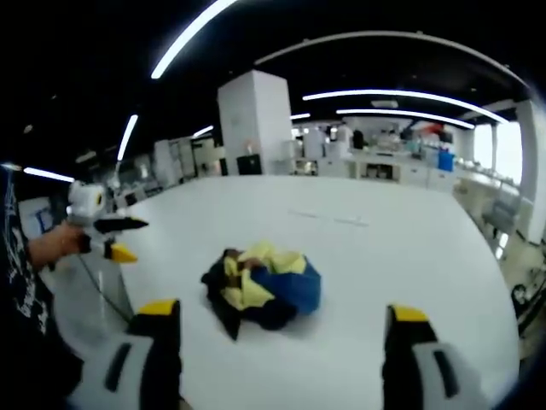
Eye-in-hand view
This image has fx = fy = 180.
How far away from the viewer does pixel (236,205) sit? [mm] Somewhere near 794 mm.
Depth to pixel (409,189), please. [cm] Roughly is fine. Maybe 79 cm.
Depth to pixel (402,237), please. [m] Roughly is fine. It's roughly 0.40 m from the lens.
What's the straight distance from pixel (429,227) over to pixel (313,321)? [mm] Approximately 477 mm.
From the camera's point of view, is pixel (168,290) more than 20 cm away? Yes.
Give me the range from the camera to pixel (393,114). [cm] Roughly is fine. Roughly 470 cm from the viewpoint.
